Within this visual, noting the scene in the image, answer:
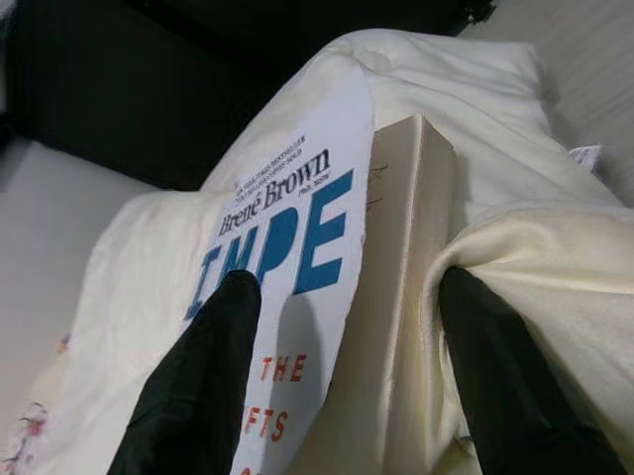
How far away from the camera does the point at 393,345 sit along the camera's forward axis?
0.326 ft

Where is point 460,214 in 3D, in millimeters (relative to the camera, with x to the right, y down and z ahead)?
(53, -9, 151)

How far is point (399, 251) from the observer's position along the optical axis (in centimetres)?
11.3

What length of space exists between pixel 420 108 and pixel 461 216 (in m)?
0.078

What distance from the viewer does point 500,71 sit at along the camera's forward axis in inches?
10.18

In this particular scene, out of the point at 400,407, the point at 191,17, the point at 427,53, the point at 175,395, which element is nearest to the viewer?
the point at 175,395

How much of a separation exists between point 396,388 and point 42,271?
38.52 inches

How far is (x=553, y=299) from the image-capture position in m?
0.091

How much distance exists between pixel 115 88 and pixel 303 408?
968 millimetres

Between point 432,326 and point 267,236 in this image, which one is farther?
point 267,236

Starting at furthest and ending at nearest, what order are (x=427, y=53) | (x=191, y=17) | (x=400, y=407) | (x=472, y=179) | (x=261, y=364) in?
1. (x=191, y=17)
2. (x=427, y=53)
3. (x=472, y=179)
4. (x=261, y=364)
5. (x=400, y=407)

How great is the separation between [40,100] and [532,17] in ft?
3.526

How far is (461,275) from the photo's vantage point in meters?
0.104

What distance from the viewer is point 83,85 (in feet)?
2.858

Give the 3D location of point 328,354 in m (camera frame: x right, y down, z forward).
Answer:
(0.002, 0.028, 0.098)

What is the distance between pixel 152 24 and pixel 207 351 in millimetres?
919

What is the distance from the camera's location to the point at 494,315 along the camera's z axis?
0.273ft

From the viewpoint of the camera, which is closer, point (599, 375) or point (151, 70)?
point (599, 375)

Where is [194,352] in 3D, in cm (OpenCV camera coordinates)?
(-2.3, 2.1, 7.3)

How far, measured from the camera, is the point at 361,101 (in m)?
0.139

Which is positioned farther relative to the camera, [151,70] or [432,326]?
[151,70]

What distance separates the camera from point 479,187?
0.159m
